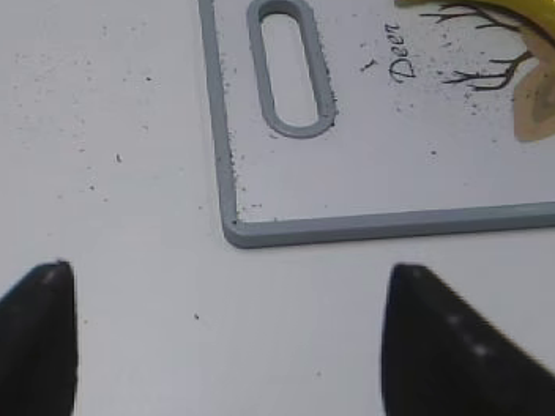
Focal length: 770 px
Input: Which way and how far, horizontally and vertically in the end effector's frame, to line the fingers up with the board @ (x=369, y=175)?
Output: Right: 7.4cm, down: 9.3cm
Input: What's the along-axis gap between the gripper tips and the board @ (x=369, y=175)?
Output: 25.7cm
